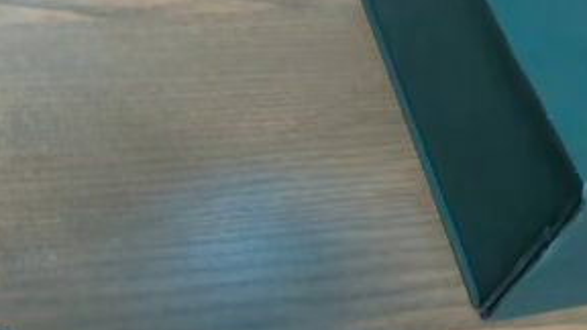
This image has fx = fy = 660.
Operator: How far does the camera sit from the spot at pixel (467, 210)? Roughly is fine.
Robot: 237 millimetres
Operator: Which object lies further away from the lens, the spot at pixel (520, 11) or the spot at pixel (443, 108)?
Robot: the spot at pixel (443, 108)
Operator: in the picture how much farther away the spot at pixel (135, 186) is than the spot at pixel (510, 115)
Roughly is fine.
Robot: 45 millimetres
Operator: Camera-to-spot at pixel (141, 229) range? Roughly is fine.
Robot: 240 millimetres
Operator: Measure the straight-line distance from the spot at pixel (510, 115) to the spot at pixel (121, 229). Roughly is fine.
Robot: 139 millimetres
Operator: Tell me how far into the scene the spot at pixel (121, 229) sits, measured from the camera. Roughly is fine.
Robot: 239 millimetres
Operator: How far is the spot at pixel (520, 11) from the spot at pixel (135, 186)? Roughly is fine.
Robot: 150 millimetres
